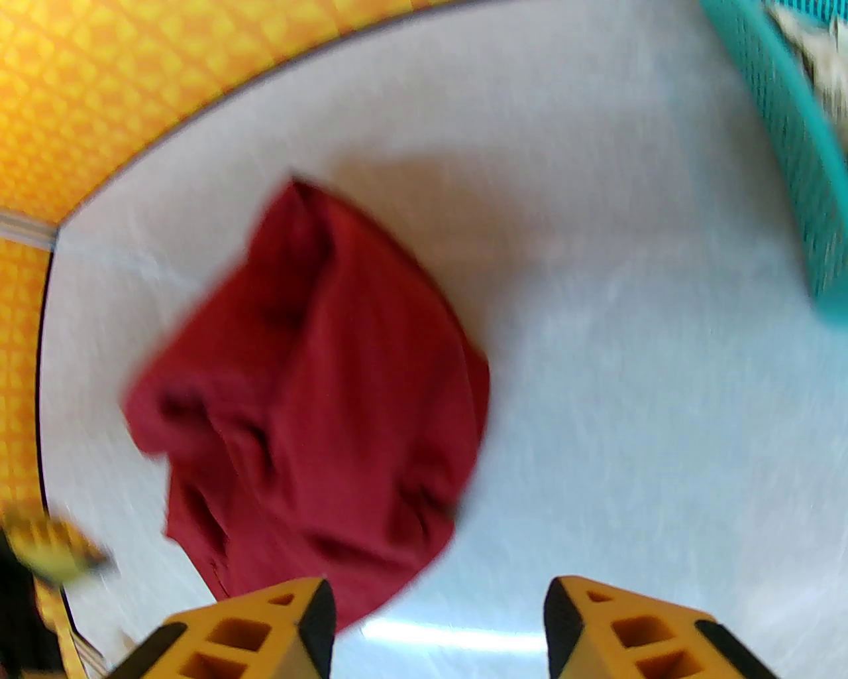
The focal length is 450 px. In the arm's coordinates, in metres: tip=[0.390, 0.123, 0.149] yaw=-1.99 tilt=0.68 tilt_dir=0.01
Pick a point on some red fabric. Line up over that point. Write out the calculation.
Red fabric: pixel (316, 404)
Where the gripper would land: (521, 487)
Gap right in the image ≈ -0.062 m
Gap up in the image ≈ 0.043 m
Image right, in the arm's axes = (cos(yaw), sin(yaw)) = (cos(-1.99), sin(-1.99)) = (-0.407, -0.913)
Image up, in the arm's axes = (-sin(yaw), cos(yaw)) = (0.913, -0.407)
Move = gap right * image right + gap up * image up = -0.062 * (-0.407, -0.913) + 0.043 * (0.913, -0.407) = (0.064, 0.039) m
Goal = tip + move = (0.390, 0.123) + (0.064, 0.039) = (0.454, 0.162) m
Length of the move = sqrt(0.064^2 + 0.039^2) = 0.075 m
Lined up before moving (within 0.02 m)? 0.075 >= 0.02, so no
